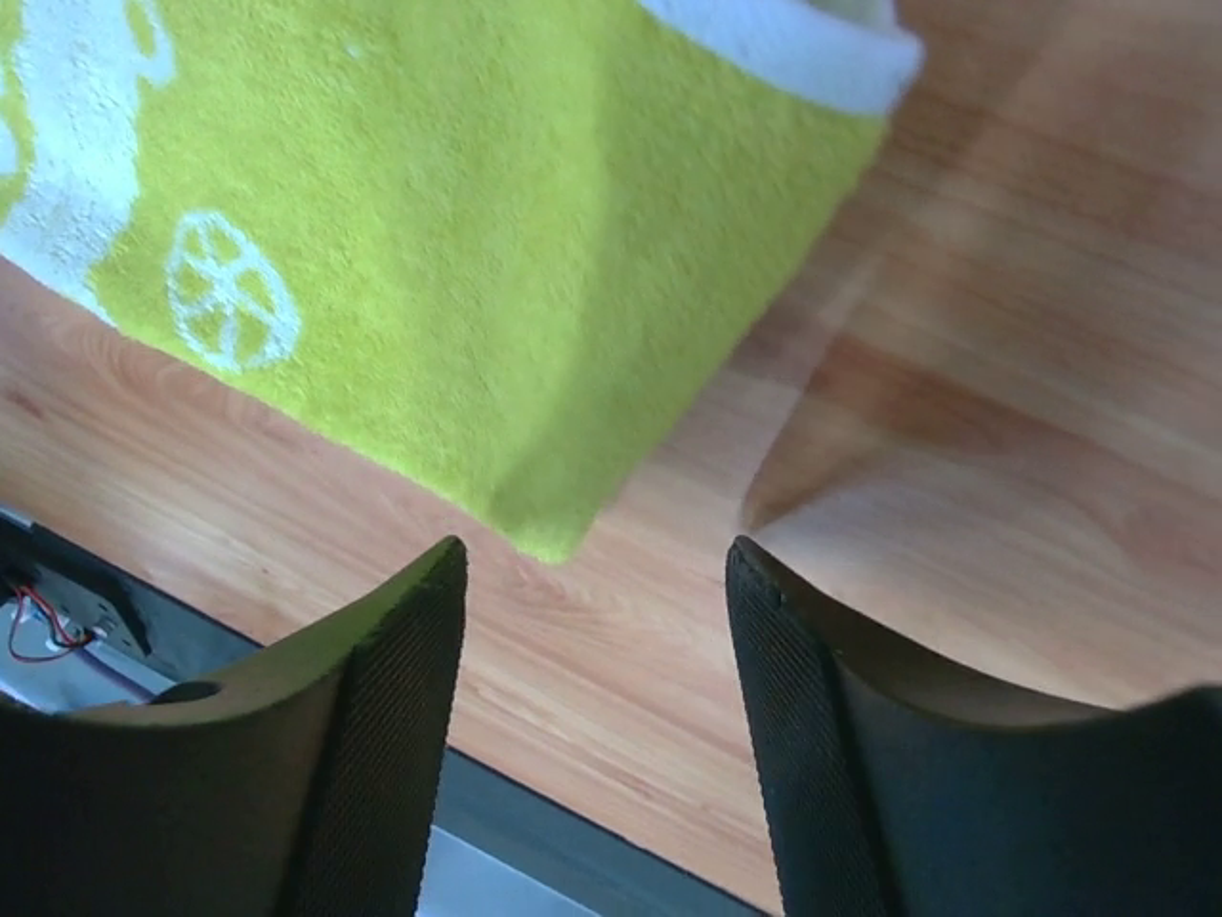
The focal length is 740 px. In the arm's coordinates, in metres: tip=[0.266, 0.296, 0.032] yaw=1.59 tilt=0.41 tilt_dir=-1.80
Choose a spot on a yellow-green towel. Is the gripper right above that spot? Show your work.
Yellow-green towel: at (472, 234)
Going straight down, the gripper lands at: (627, 501)
Gap right in the picture: about -0.021 m
Gap up in the picture: about 0.065 m
Picture right, in the arm's axes = (cos(yaw), sin(yaw)) = (cos(1.59), sin(1.59)) = (-0.019, 1.000)
Picture up, in the arm's axes = (-sin(yaw), cos(yaw)) = (-1.000, -0.019)
Move = gap right * picture right + gap up * picture up = -0.021 * (-0.019, 1.000) + 0.065 * (-1.000, -0.019) = (-0.065, -0.022) m
Target = tip + move = (0.266, 0.296) + (-0.065, -0.022) = (0.201, 0.274) m
Distance to move = sqrt((-0.065)^2 + (-0.022)^2) = 0.069 m
Lined up (within 0.02 m)? 0.069 >= 0.02, so no
